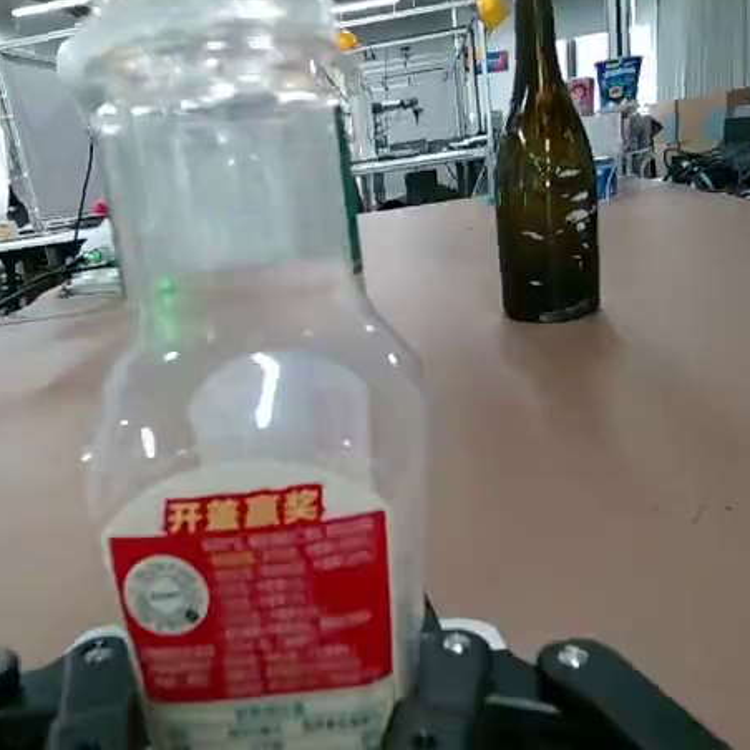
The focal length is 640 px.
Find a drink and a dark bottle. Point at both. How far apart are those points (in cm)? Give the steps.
Drink: at (258, 467), depth ≈ 8.9 cm
Dark bottle: at (545, 181), depth ≈ 52.7 cm
Offset across the image ≈ 23.8 cm
Depth offset = 52.7 - 8.9 = 43.8 cm
Straight-line distance = √(offset across the image² + depth offset²) = √(23.8² + 43.8²) = 49.8 cm
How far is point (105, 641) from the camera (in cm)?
10.9
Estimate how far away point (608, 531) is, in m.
0.27
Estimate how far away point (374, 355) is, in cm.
10.4
